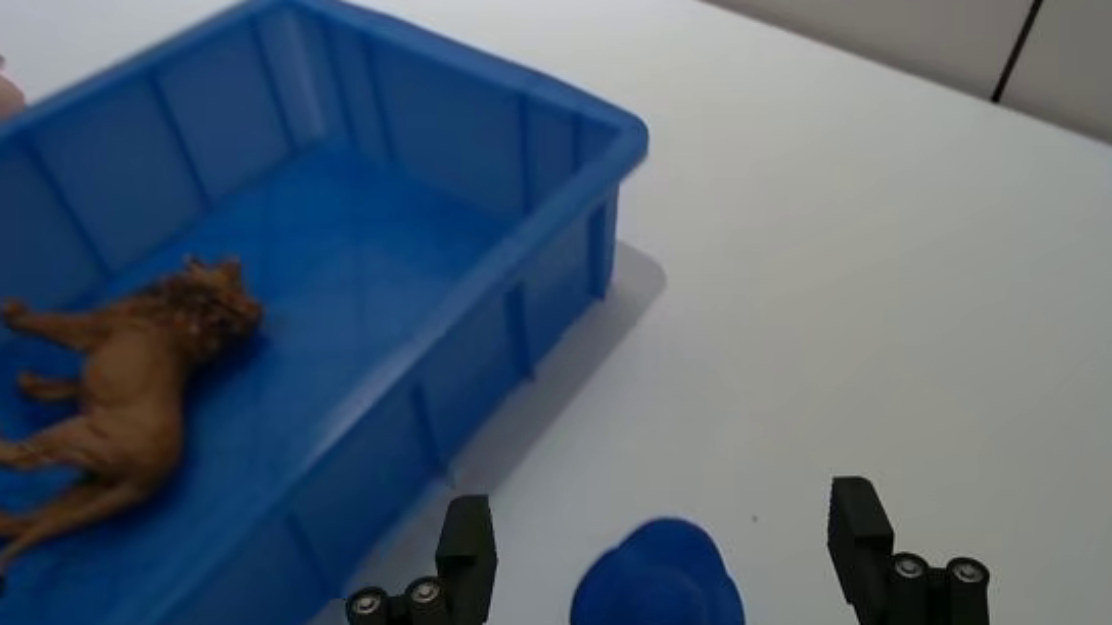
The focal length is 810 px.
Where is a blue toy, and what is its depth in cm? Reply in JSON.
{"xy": [657, 607], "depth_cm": 18.9}
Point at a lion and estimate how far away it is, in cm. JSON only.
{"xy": [117, 397], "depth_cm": 23.7}
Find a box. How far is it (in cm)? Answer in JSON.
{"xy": [524, 115], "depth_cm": 29.4}
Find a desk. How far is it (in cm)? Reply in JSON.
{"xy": [908, 284], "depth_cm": 33.1}
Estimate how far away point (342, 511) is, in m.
0.213
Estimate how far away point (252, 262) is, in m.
0.313
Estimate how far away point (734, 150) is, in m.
0.385
